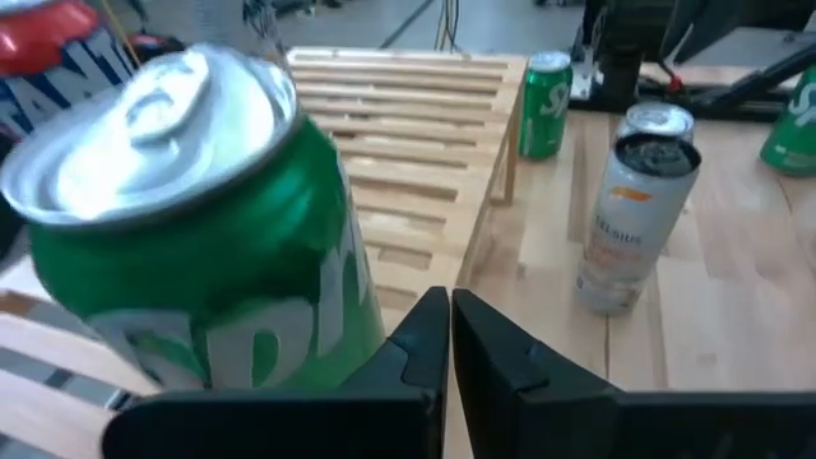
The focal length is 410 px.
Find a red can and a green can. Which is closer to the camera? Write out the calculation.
Red can: at (64, 58), depth ≈ 18.4 cm
Green can: at (176, 185), depth ≈ 8.0 cm
Compare the depths: 8.0 < 18.4
Answer: green can
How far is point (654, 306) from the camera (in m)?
0.37
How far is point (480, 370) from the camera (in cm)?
7.6
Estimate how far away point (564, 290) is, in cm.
39.4
